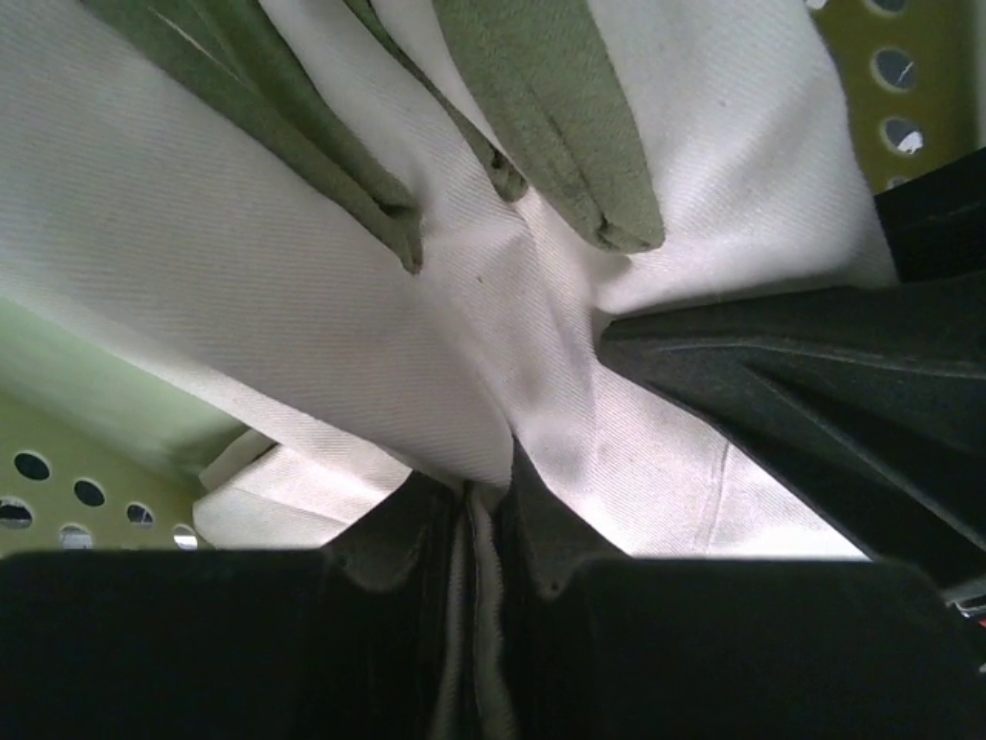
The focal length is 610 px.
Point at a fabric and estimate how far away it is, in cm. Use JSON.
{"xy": [532, 60], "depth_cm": 9.3}
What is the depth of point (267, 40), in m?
0.091
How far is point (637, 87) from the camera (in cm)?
9.1
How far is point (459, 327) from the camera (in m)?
0.130
